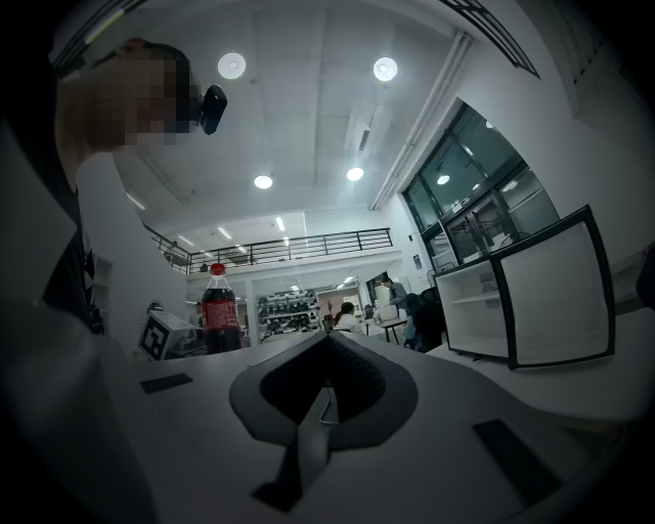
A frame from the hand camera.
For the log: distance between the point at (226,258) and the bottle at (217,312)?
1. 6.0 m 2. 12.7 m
1
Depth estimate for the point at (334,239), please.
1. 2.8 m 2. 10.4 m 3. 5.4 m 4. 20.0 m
3
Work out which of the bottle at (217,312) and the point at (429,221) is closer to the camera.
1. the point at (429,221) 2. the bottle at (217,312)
2
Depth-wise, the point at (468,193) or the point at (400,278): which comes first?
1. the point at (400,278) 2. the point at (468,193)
2
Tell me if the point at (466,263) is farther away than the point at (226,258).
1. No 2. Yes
1
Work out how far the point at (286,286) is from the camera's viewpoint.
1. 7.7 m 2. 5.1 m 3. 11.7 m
2
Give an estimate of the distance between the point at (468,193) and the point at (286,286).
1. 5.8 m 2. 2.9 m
1
